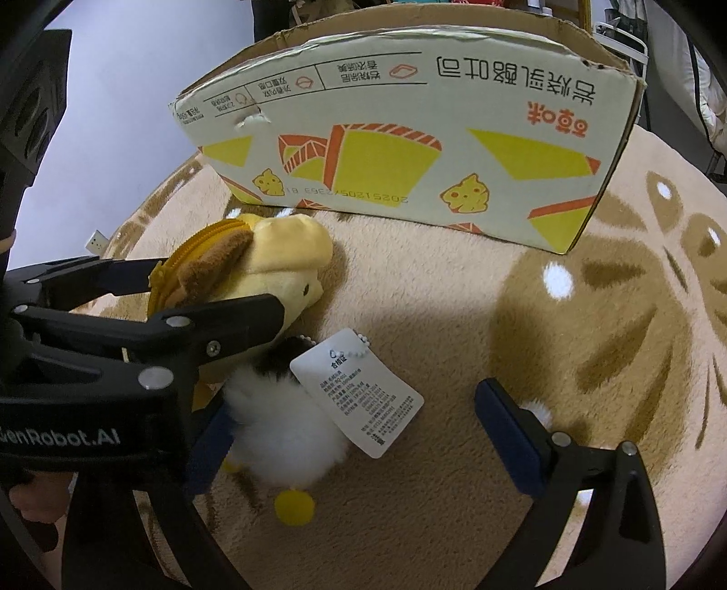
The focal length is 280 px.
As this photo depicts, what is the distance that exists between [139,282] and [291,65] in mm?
131

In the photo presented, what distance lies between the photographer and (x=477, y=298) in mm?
132

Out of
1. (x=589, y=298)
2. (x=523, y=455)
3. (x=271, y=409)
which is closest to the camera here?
(x=523, y=455)

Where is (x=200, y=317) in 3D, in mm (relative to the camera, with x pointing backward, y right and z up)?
(-76, -50, -5)

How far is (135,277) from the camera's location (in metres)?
0.113

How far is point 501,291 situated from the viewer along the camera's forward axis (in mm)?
130

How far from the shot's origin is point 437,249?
0.149 m

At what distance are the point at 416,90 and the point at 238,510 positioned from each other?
207mm

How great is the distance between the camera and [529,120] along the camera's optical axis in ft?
0.238

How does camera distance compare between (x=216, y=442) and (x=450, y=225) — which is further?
(x=450, y=225)

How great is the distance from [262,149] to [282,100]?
4.3 cm

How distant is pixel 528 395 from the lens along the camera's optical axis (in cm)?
10.5

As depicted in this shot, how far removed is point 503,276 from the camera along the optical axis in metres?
0.133

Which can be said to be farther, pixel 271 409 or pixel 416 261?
pixel 416 261

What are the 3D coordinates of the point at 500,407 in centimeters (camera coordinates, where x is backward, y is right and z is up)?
(-8.5, 4.8, -3.7)

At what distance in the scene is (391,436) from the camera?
102mm

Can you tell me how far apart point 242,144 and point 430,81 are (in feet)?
0.379

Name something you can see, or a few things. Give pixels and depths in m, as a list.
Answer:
- rug (591,318): 0.109 m
- cardboard box (409,150): 0.111 m
- yellow plush toy (273,272): 0.107 m
